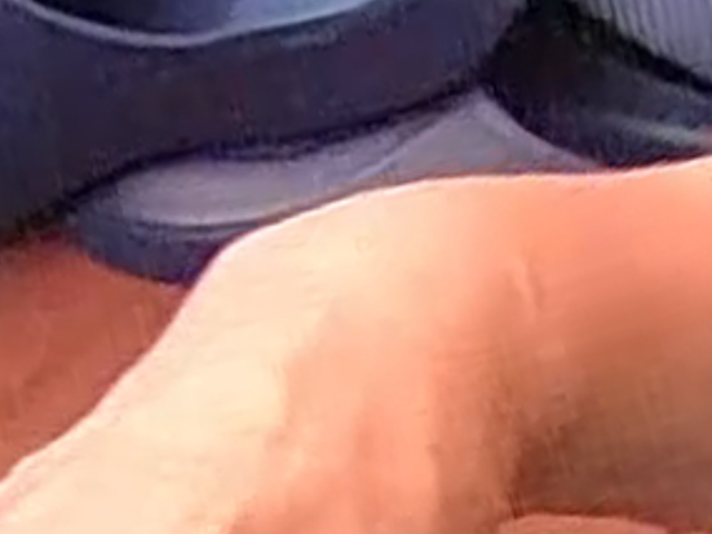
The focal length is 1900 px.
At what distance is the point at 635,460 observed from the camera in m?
0.284

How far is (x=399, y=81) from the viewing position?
1.867 feet

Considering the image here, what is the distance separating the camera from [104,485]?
218 mm

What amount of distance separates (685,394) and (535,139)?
33.5cm

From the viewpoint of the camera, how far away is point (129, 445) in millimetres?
224

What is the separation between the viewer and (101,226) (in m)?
0.621

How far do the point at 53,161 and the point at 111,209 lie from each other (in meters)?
0.026

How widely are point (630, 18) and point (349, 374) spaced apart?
0.398 m

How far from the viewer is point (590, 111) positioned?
2.032 ft

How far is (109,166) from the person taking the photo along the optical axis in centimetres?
60.1

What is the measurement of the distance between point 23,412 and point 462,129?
162mm

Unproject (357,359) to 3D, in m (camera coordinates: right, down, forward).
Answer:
(0.000, 0.011, 0.233)

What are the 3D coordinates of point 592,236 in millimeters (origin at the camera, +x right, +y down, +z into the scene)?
(33, -4, 273)

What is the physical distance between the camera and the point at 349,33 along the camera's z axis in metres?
0.548

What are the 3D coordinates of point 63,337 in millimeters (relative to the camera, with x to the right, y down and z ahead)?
(-90, 22, 578)

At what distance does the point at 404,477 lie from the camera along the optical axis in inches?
8.82

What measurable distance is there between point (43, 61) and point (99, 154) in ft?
0.161
